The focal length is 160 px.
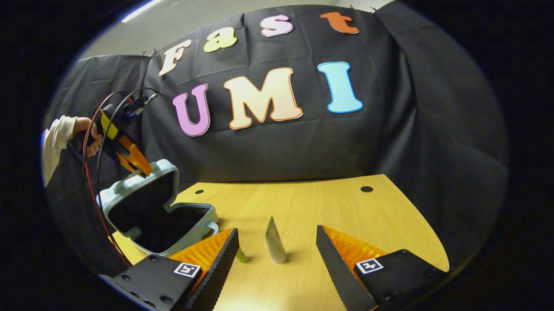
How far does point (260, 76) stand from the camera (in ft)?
2.34

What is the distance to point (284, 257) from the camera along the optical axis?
0.965ft

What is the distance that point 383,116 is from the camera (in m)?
0.64

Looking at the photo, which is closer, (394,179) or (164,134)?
(394,179)

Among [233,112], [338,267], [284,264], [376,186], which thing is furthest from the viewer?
[233,112]

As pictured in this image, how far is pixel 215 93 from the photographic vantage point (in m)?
0.76

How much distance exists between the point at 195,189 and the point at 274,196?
0.52 metres

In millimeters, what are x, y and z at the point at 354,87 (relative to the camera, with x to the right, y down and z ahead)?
(379, -383, 638)

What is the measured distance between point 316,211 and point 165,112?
1101 millimetres

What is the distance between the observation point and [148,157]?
35.79 inches

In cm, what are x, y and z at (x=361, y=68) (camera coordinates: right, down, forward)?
(43.7, -51.9, 60.7)

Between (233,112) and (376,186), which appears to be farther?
(233,112)

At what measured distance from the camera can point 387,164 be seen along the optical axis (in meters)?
0.69

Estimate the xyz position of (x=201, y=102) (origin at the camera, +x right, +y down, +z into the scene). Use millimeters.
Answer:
(-411, -332, 745)

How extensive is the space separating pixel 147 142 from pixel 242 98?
2.775ft

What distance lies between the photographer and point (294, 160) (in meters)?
0.77

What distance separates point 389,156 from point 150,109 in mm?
1597

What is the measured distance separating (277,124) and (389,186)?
60.7 centimetres

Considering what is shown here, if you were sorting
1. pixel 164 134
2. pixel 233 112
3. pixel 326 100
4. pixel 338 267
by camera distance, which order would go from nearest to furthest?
pixel 338 267, pixel 326 100, pixel 233 112, pixel 164 134

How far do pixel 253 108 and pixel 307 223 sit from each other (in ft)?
2.04

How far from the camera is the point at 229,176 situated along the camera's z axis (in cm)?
86.9

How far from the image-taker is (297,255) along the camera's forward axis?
31.3 cm

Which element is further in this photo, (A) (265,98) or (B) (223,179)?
(B) (223,179)
